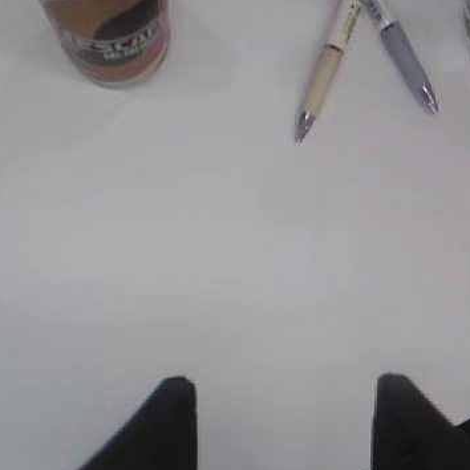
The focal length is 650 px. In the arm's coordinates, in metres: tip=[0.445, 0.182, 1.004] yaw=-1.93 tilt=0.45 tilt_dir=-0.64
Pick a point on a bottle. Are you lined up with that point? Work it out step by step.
Bottle: pixel (104, 1)
Spot straight below the gripper: (222, 337)
Offset right in the image ≈ -0.055 m
Offset up in the image ≈ 0.145 m
Image right, in the arm's axes = (cos(yaw), sin(yaw)) = (cos(-1.93), sin(-1.93)) = (-0.352, -0.936)
Image up, in the arm's axes = (-sin(yaw), cos(yaw)) = (0.936, -0.352)
Move = offset right × image right + offset up × image up = -0.055 × (-0.352, -0.936) + 0.145 × (0.936, -0.352) = (0.155, 0.000) m
New position = tip + move = (0.445, 0.182) + (0.155, 0.000) = (0.600, 0.182) m
Distance to move = √(0.155² + 0.000²) = 0.155 m
Lined up (within 0.02 m)? 0.155 ≥ 0.02, so no
